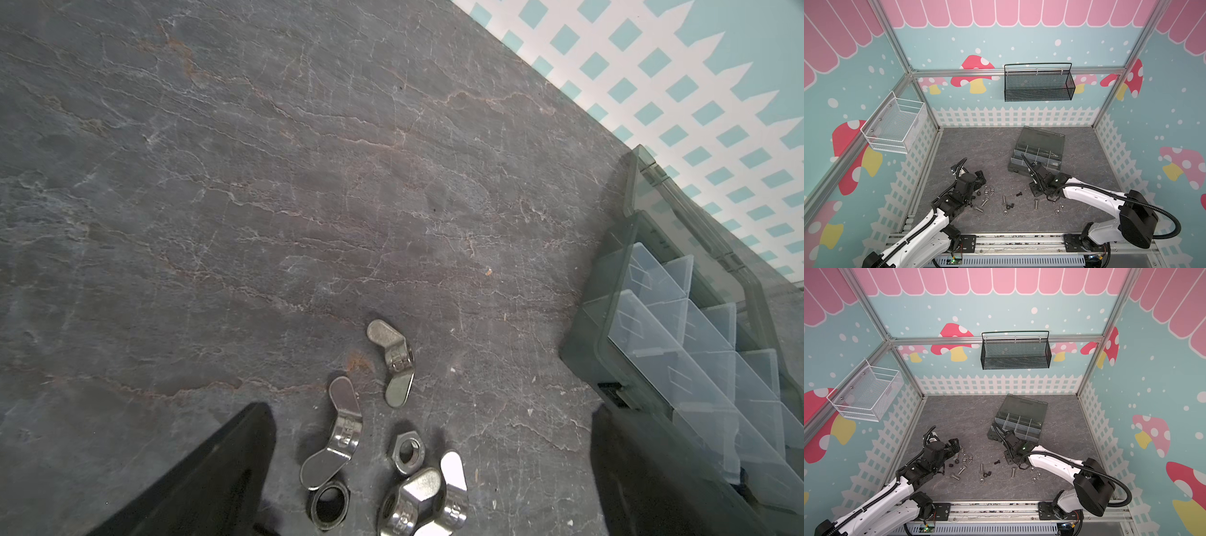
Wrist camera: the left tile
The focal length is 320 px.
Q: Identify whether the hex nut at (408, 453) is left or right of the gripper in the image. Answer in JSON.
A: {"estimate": "left"}
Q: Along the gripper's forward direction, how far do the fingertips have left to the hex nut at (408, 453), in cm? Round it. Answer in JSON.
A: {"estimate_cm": 7}
